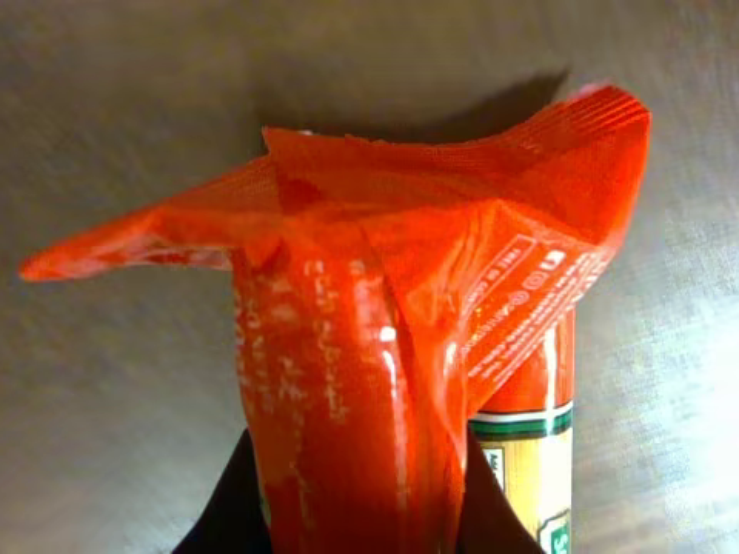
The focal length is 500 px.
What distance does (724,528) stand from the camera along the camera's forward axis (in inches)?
4.56

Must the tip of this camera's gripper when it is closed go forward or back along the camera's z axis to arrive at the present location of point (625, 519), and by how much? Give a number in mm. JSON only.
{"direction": "forward", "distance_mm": 19}

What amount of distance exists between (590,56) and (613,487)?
3.61 inches

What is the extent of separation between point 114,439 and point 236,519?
56 mm

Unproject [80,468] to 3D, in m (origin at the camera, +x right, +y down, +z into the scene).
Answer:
(-0.061, 0.040, 0.104)

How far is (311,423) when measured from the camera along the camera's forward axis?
0.189 ft

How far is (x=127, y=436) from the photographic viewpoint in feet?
0.339

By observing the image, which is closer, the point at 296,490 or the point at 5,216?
the point at 296,490

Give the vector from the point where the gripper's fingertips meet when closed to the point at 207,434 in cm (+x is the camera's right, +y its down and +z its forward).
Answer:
(-3.3, -0.1, 0.9)

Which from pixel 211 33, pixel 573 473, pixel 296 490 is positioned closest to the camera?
pixel 296 490

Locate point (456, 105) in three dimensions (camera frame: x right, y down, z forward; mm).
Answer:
(16, -32, 93)

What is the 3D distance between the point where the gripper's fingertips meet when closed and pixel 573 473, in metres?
0.050

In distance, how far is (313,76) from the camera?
0.090 m

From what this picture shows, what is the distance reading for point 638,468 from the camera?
111 mm

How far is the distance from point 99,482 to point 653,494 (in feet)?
0.402

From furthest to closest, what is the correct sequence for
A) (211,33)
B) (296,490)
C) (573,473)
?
(573,473), (211,33), (296,490)

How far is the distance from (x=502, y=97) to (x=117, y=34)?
7.0 cm

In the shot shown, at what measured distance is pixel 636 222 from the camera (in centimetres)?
9.9

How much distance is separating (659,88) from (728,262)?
3.9 centimetres

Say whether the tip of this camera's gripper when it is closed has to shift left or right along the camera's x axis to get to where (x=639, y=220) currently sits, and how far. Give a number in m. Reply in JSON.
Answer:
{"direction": "right", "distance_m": 0.055}

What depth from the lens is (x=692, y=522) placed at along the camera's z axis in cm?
11.5

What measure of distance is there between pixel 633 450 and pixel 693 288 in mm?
38

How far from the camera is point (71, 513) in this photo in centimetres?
10.6

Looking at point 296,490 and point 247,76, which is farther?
point 247,76

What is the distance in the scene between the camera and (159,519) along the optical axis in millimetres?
108

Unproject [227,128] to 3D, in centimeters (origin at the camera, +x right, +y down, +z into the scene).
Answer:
(-2.6, -2.7, 9.2)

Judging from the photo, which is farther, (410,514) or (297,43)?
(297,43)
